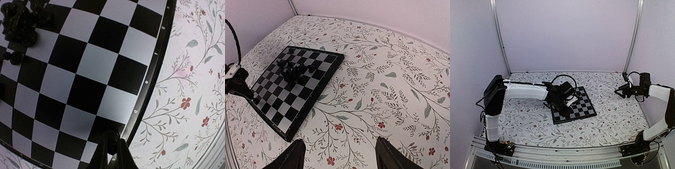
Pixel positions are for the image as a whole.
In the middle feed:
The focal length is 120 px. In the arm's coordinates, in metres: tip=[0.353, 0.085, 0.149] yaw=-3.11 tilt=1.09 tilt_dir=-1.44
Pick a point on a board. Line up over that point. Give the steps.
Board: at (295, 105)
Where the gripper would land: (354, 153)
Error right in the picture ≈ -0.137 m
Error up in the picture ≈ 0.113 m
Picture right, in the arm's axes = (cos(yaw), sin(yaw)) = (cos(-3.11), sin(-3.11)) = (-1.000, -0.032)
Picture up, in the arm's axes = (-sin(yaw), cos(yaw)) = (0.032, -1.000)
Move = error right × picture right + error up × picture up = -0.137 × (-1.000, -0.032) + 0.113 × (0.032, -1.000) = (0.141, -0.109) m
New position = tip + move = (0.353, 0.085) + (0.141, -0.109) = (0.494, -0.024) m
Distance to move = √(0.141² + (-0.109)²) = 0.178 m
Lined up already (within 0.02 m)? 0.178 ≥ 0.02, so no
